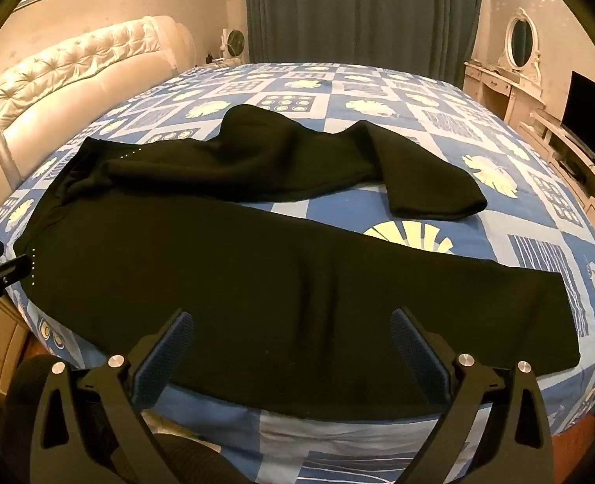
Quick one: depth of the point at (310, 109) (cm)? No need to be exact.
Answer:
About 51 cm
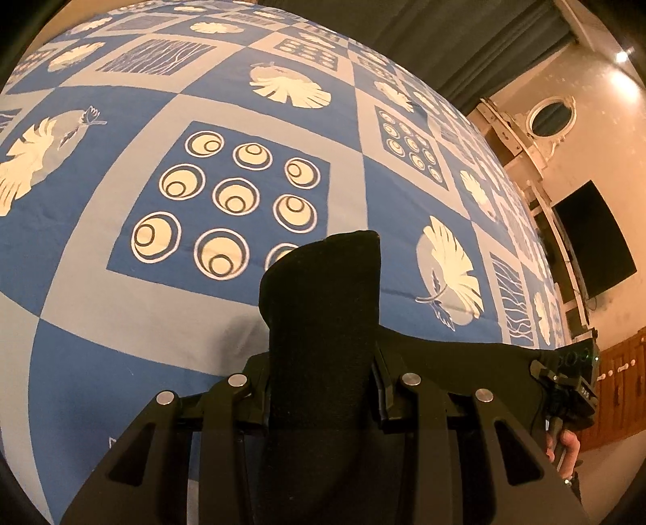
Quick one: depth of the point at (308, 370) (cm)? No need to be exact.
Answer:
About 8 cm
